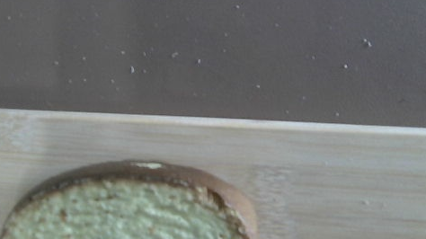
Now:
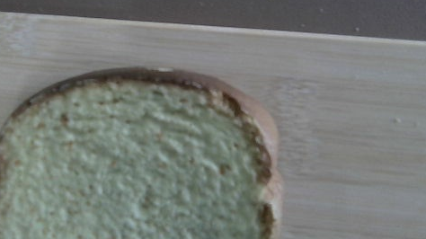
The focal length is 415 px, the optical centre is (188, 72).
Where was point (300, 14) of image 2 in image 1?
[285, 103]
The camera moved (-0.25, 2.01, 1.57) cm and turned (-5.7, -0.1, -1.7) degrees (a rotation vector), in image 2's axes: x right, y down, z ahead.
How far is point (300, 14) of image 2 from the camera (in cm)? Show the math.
Same point in image 1: (285, 103)
Lens distortion: small
With the camera's turn undone = (285, 103) rotated by (5.7, 0.1, 1.7) degrees = (285, 65)
Disparity in y = 65 - 14 = 51 px
Pixels from centre = 65 - 72 = -7 px
Depth = (focal length * move down - pixels from centre * move ahead) / disparity = (415 * 2.01 - (-7) * 1.57) / 51 = (834.15 - (-10.99)) / 51 = 845.14 / 51 = 16.6 cm
